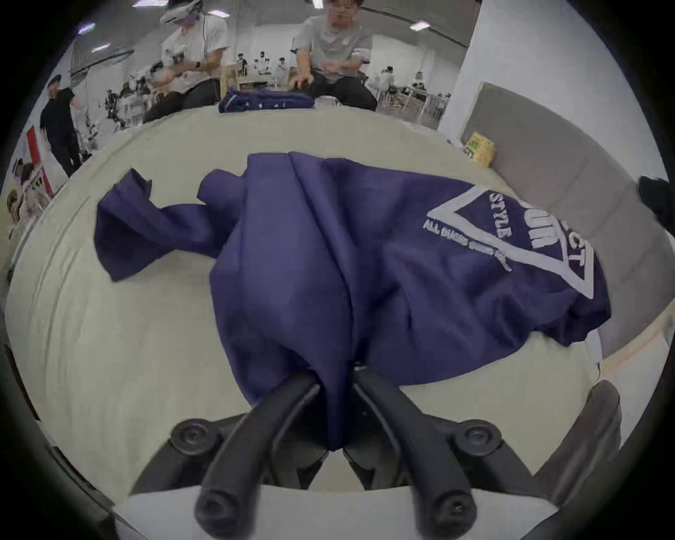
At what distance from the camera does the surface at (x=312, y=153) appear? About 28.9 centimeters.
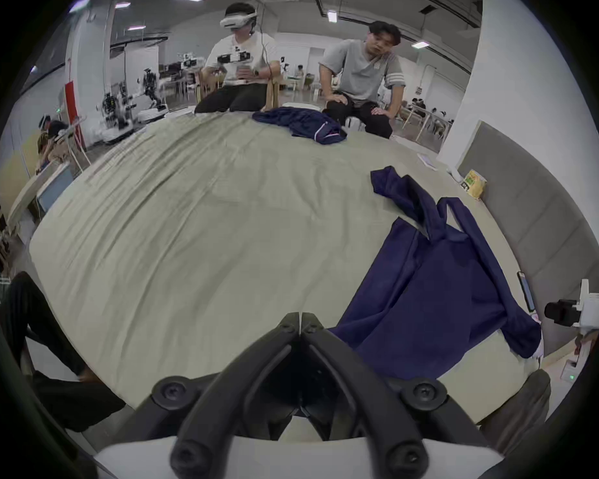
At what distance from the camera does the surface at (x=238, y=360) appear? About 6.5 centimeters.
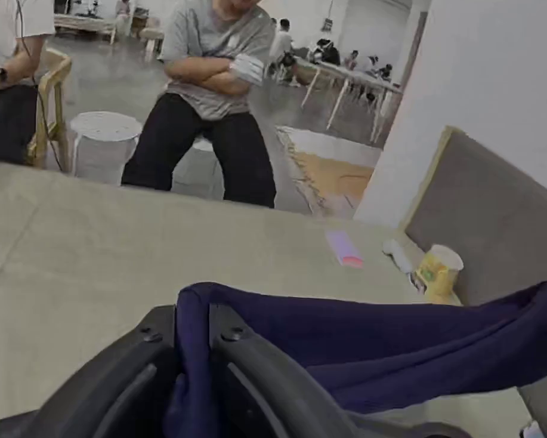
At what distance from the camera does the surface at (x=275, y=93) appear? About 552.7 centimeters.
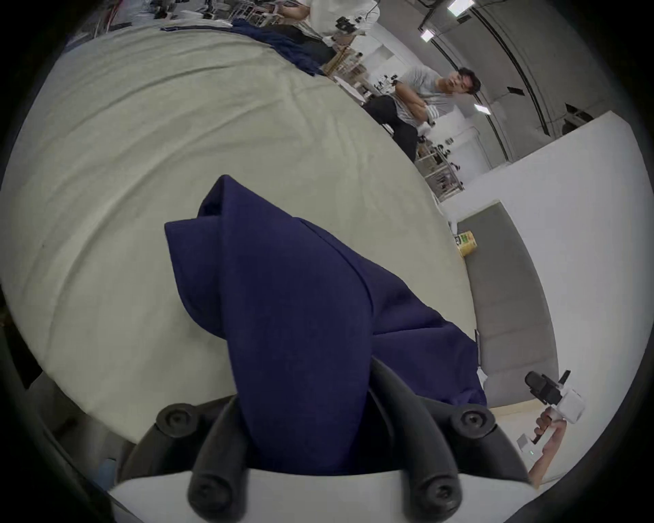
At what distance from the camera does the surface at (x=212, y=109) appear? About 16.6 centimeters.
